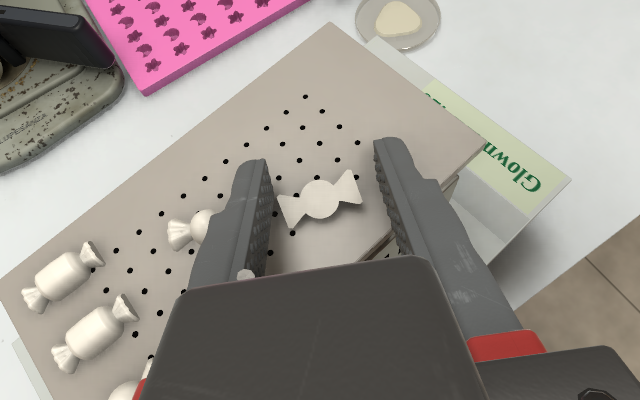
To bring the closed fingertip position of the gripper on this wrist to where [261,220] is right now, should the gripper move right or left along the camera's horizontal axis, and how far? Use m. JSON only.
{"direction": "left", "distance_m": 0.020}

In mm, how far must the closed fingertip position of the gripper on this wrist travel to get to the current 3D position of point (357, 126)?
28

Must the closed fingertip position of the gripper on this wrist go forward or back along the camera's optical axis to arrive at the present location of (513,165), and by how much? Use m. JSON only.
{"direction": "forward", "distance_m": 0.083}

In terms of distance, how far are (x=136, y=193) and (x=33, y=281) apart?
0.052 meters

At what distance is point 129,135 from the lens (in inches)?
15.69

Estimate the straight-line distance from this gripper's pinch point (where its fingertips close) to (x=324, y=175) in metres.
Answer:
0.008

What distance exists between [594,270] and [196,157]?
1.103 m

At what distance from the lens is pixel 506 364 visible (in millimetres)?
60

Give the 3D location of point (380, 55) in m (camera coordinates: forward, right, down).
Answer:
(0.293, 0.041, -0.098)

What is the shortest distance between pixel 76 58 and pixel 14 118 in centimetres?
8.3

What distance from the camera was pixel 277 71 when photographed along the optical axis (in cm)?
19.9

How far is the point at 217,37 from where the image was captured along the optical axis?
1.368 ft

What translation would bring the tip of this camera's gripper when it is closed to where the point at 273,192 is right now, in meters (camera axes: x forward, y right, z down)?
(0.003, -0.019, 0.009)

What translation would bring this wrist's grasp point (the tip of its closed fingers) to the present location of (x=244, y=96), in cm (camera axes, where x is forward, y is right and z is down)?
(2.7, -3.5, -3.5)

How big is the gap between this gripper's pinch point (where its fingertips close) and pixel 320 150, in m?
0.015

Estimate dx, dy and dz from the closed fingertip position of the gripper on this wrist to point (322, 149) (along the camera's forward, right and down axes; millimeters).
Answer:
(12, 0, -9)

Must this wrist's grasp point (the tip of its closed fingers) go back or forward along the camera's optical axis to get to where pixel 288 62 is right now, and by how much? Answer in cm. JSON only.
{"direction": "forward", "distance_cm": 3.2}

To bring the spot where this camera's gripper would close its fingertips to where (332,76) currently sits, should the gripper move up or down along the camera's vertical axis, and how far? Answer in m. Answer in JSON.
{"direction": "up", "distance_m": 0.043}

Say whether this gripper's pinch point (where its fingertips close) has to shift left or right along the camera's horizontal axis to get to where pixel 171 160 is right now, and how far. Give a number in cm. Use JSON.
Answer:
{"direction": "left", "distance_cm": 6.5}

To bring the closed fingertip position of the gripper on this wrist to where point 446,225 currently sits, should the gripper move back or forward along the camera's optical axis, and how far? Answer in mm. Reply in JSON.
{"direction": "back", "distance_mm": 61}
